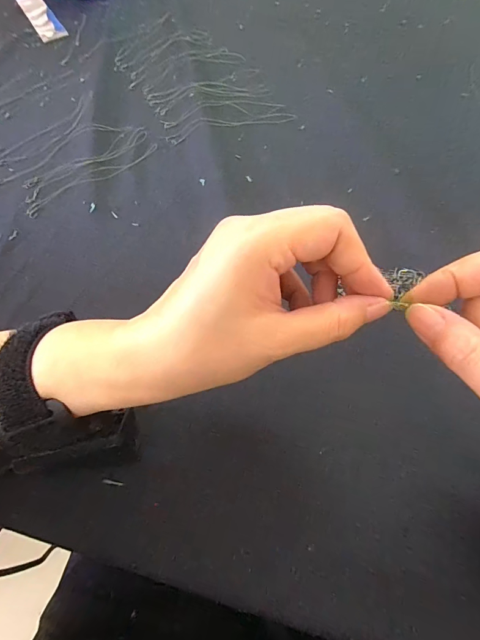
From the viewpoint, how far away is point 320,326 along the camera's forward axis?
0.158 m

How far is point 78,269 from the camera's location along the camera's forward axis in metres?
0.305

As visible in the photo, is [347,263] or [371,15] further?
[371,15]

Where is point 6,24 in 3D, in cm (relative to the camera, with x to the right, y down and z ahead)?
(-38.8, -49.2, 52.6)

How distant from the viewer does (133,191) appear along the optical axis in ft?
1.158

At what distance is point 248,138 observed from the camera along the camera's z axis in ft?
1.272

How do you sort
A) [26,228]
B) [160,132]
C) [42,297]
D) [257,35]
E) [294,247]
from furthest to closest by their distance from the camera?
[257,35] > [160,132] > [26,228] > [42,297] > [294,247]

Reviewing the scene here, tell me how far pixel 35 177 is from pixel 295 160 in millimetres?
288

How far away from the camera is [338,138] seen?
38.7 centimetres

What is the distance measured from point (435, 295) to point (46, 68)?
0.587 meters

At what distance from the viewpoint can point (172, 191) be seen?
0.350 m

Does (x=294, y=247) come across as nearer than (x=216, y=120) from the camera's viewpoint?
Yes

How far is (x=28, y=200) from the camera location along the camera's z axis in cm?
34.8

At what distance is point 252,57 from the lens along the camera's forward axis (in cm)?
47.2

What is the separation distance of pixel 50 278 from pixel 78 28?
1.626 feet

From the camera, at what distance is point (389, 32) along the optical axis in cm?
50.7

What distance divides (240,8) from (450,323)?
0.651 meters

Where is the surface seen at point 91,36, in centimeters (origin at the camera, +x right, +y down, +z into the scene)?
(-23.3, -44.4, 50.2)

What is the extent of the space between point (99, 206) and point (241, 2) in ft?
1.589

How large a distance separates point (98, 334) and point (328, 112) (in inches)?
15.54

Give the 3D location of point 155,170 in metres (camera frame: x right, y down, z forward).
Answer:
(-0.093, -0.166, 0.367)

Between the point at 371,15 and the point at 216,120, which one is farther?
the point at 371,15

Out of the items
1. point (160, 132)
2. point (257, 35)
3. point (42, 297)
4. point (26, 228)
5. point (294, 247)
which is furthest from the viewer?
point (257, 35)
